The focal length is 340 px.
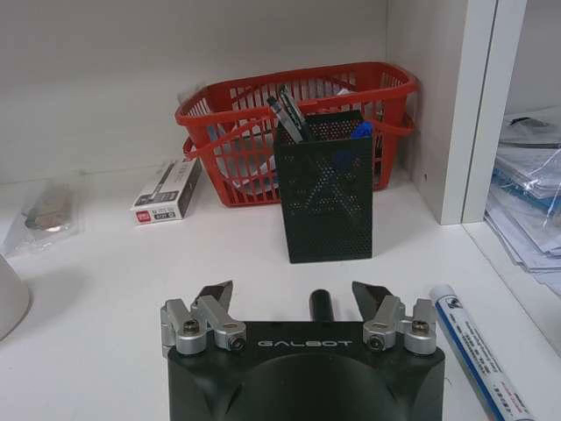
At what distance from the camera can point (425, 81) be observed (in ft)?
1.06

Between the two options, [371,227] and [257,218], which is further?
[257,218]

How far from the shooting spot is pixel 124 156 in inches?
21.81

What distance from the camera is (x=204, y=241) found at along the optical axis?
35.1cm

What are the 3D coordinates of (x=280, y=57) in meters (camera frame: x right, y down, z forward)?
(0.005, -0.213, 0.467)

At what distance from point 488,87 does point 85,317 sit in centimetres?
36.6

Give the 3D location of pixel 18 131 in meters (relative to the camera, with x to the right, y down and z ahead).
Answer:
(-0.410, -0.130, 0.539)

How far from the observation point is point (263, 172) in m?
0.37

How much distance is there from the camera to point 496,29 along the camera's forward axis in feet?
0.77

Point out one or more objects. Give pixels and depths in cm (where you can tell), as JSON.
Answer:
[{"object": "white-and-blue marker", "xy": [478, 350], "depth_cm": 19.2}, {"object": "black mesh pen cup", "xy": [324, 186]}]

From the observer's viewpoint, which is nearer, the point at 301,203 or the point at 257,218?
the point at 301,203

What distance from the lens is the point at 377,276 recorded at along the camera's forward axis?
274 mm

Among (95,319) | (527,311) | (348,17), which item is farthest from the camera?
(348,17)

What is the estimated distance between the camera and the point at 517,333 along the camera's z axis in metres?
0.21

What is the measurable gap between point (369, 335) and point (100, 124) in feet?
1.77

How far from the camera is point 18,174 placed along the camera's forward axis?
578 millimetres

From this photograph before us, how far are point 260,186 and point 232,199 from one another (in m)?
0.04

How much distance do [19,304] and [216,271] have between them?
0.549 feet
